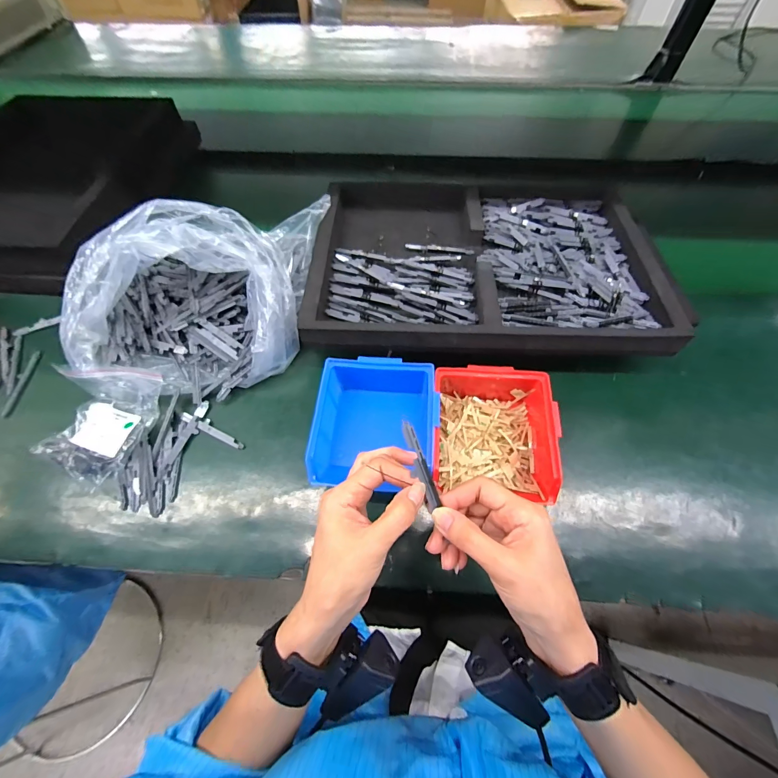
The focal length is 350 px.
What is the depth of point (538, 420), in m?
0.345
